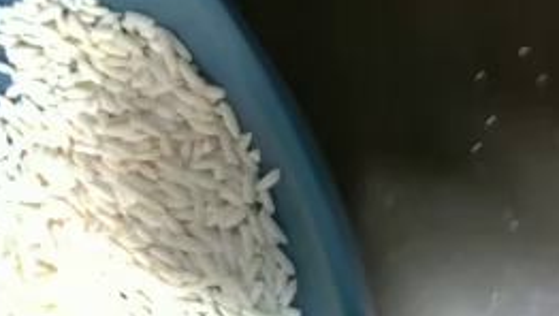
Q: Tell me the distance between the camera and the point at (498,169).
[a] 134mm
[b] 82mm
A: [a] 134mm
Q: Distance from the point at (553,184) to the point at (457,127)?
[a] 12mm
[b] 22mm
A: [b] 22mm
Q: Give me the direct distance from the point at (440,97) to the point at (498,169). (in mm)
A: 19mm
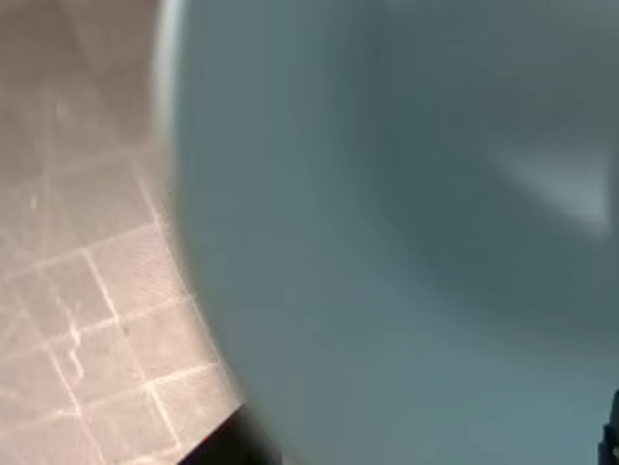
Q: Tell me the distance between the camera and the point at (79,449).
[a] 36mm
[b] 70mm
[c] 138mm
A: [c] 138mm
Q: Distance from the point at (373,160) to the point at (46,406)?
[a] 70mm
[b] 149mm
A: [a] 70mm
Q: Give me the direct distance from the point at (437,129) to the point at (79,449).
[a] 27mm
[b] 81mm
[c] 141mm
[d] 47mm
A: [b] 81mm
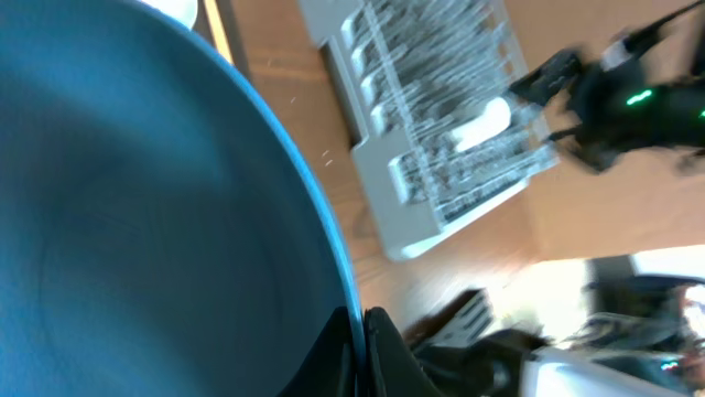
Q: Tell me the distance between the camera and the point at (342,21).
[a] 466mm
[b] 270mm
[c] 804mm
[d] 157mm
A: [a] 466mm
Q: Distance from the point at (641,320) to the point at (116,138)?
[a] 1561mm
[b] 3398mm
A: [b] 3398mm
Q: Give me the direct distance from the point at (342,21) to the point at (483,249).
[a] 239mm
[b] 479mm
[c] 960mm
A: [b] 479mm
